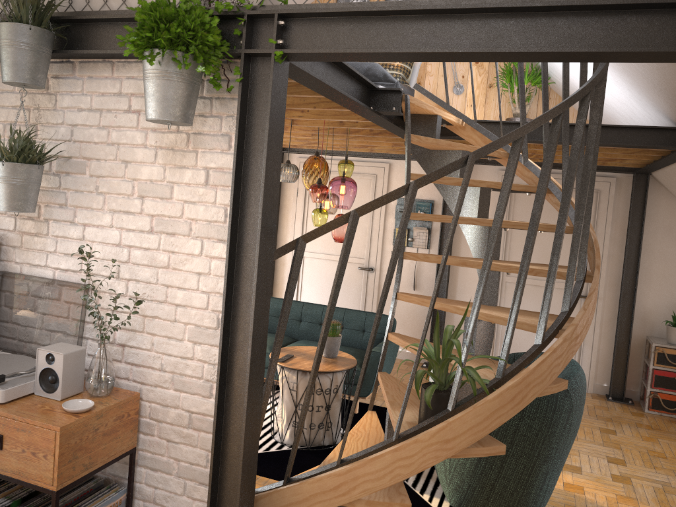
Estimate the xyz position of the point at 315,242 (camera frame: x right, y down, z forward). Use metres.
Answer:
(-0.28, 0.17, 7.29)

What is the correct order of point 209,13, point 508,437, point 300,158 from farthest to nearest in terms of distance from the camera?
point 300,158, point 508,437, point 209,13

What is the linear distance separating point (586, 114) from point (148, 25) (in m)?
1.87

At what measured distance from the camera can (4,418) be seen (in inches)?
83.8

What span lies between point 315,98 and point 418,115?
0.72m

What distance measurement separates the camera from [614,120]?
206 inches

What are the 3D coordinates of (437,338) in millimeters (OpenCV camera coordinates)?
(426, 470, 2509)

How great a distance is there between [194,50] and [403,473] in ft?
5.86

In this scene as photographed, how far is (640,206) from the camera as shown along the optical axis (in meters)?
5.99

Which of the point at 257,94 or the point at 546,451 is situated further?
the point at 546,451

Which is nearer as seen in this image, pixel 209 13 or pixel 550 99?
pixel 209 13

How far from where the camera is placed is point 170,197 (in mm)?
2408

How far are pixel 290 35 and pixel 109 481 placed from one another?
2.03m

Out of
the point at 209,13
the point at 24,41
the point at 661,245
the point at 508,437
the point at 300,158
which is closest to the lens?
the point at 209,13

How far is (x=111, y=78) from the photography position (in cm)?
250

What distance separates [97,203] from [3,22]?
80cm

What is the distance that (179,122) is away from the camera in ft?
7.04

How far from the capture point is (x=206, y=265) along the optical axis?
2358mm

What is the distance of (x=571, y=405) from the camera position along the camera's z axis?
10.8ft

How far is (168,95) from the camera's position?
2.10 metres

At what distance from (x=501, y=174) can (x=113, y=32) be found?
491cm

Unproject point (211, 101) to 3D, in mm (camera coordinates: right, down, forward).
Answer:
(-505, -505, 2334)

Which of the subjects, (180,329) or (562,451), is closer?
(180,329)
